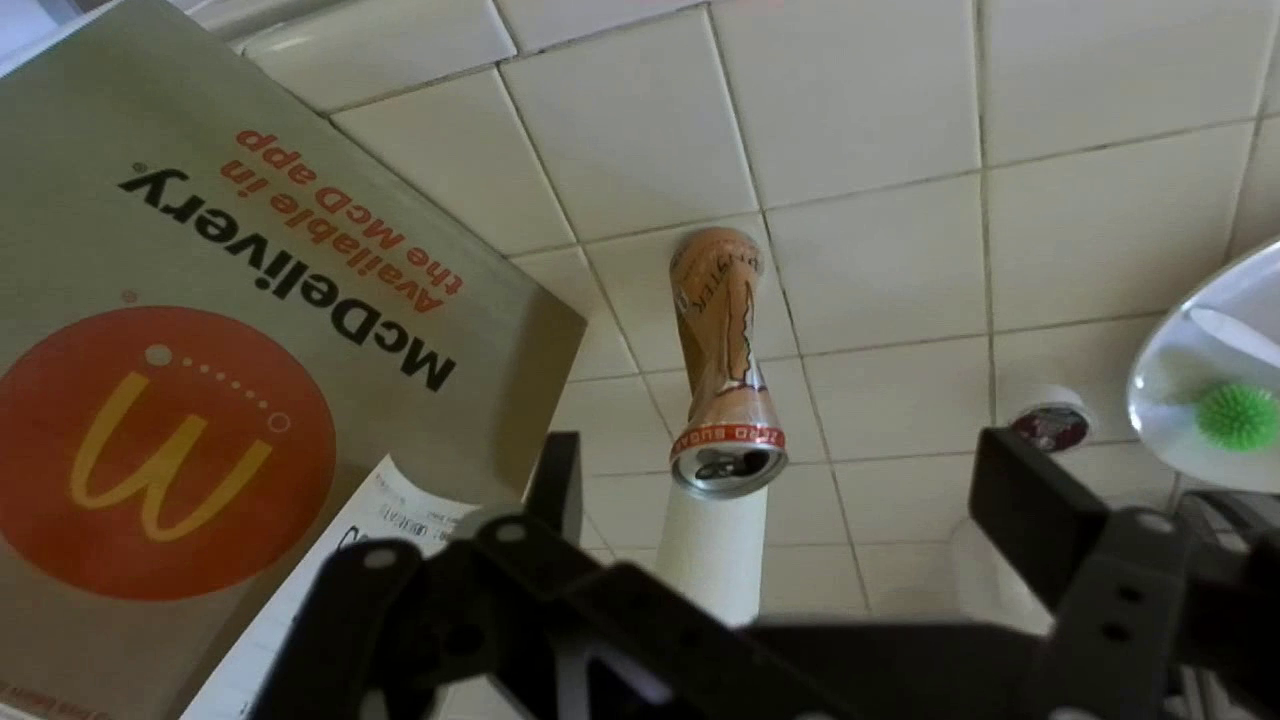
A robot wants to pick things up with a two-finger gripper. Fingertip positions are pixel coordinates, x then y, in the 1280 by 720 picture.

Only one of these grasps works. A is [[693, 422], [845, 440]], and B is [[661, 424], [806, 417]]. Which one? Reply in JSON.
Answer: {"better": "B", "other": "finger_hits_object"}

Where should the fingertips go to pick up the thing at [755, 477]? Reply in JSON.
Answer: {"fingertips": [[657, 408], [813, 432]]}

